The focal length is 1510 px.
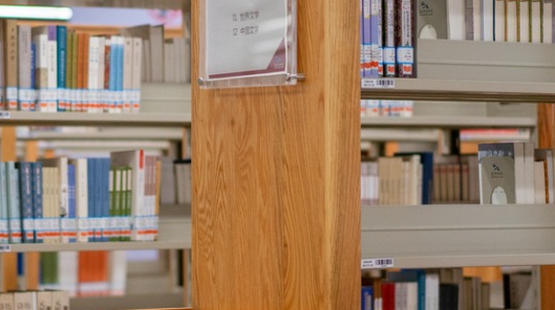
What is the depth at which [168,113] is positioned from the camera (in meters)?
5.71

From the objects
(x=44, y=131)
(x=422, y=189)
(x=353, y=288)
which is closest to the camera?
(x=353, y=288)

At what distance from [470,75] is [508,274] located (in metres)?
2.54

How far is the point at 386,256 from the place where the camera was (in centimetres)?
378

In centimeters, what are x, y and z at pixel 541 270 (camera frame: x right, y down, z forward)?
(102, 45, 596)

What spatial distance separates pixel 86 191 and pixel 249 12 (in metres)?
2.01

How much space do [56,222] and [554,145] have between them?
2042 millimetres

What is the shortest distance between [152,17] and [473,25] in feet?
28.3

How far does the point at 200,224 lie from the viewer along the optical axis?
3.89 metres

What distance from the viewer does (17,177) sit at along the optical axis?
5.33m

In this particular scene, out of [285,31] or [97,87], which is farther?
[97,87]

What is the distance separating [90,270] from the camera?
14570 mm

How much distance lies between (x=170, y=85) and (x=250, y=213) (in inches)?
82.3

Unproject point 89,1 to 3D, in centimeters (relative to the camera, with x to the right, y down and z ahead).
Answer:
(-68, -56, 546)

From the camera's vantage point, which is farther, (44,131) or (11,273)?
(44,131)

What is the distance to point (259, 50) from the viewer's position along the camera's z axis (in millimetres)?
3643

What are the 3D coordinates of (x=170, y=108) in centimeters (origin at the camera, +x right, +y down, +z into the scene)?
(-41, -18, 575)

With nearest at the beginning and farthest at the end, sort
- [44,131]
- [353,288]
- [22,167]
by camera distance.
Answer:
[353,288], [22,167], [44,131]

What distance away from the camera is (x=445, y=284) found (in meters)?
6.07

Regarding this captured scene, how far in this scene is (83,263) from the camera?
1459cm

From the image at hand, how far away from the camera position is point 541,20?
4291 mm

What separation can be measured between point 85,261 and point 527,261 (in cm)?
1099

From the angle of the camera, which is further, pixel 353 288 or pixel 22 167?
pixel 22 167
